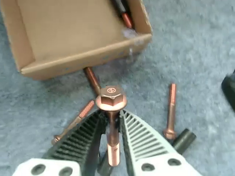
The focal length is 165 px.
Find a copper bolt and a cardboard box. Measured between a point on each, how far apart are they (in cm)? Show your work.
Copper bolt: at (111, 98), depth ≈ 11.1 cm
Cardboard box: at (84, 60), depth ≈ 19.4 cm
Offset across the image ≈ 5.2 cm
Depth offset = 19.4 - 11.1 = 8.3 cm
Total distance = sqrt(offset across the image^2 + depth offset^2) = sqrt(5.2^2 + 8.3^2) = 9.8 cm
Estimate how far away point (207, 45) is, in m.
0.242
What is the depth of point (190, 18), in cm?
24.5
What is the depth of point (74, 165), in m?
0.073
